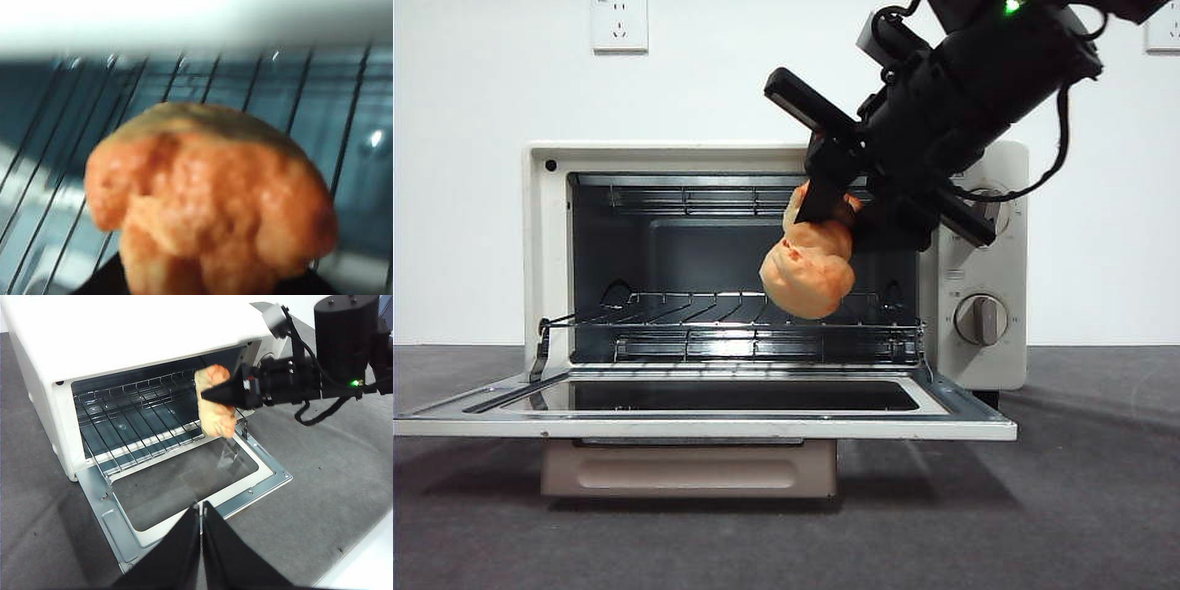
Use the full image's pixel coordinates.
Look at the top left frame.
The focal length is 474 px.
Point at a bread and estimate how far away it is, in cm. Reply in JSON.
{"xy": [208, 201], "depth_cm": 7.8}
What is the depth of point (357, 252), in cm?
21.0
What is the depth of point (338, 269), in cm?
20.8
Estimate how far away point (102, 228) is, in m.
0.088
